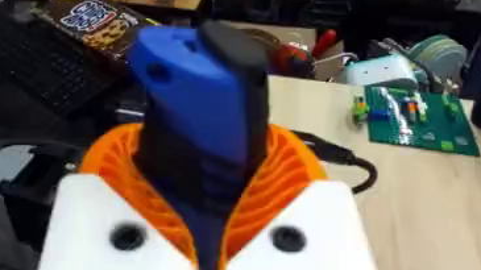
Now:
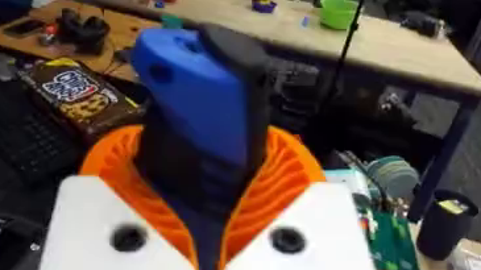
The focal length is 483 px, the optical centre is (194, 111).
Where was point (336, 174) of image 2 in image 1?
[375, 63]
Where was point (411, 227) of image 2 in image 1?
[464, 103]
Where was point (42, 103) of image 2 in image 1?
[64, 38]
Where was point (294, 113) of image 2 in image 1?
[326, 15]
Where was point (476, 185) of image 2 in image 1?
out of view
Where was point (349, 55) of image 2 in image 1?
out of view
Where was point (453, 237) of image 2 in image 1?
out of view
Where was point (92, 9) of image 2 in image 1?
out of view
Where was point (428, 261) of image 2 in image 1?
out of view
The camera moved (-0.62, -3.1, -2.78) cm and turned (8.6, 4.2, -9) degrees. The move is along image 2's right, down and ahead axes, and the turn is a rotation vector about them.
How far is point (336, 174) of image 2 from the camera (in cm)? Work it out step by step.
In image 1: (375, 63)
Lens distortion: small
Without the rotation = (375, 63) rotated by (-8.6, -4.2, 9) degrees = (335, 161)
Parallax in y = 161 - 174 = -13 px
Pixels from centre = 161 - 111 = 50 px
Depth = (focal length * move down - pixels from centre * move ahead) / parallax = (483 * (-3.1) - 50 * (-2.78)) / (-13) = (-1497.3 - (-139)) / (-13) = -1358.3 / (-13) = 104.5 cm
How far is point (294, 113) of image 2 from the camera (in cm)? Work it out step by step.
In image 1: (326, 15)
Lens distortion: small
Without the rotation = (326, 15) rotated by (-8.6, -4.2, 9) degrees = (294, 108)
Parallax in y = 108 - 113 = -5 px, too small to triangulate
Estimated depth ≈ 291.6 cm
